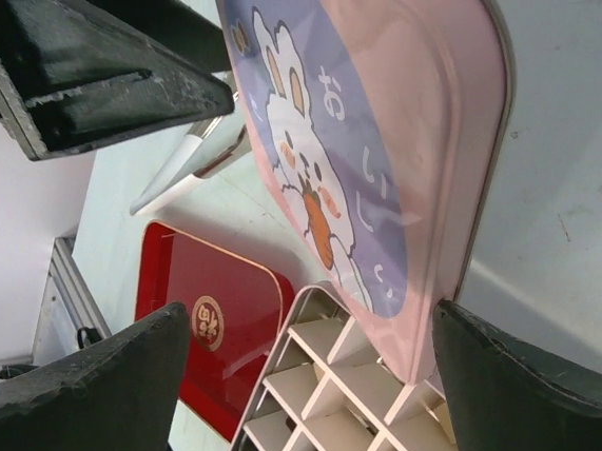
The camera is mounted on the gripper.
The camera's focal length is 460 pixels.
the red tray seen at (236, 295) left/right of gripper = Left
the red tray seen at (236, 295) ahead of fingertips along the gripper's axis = 15.7 cm
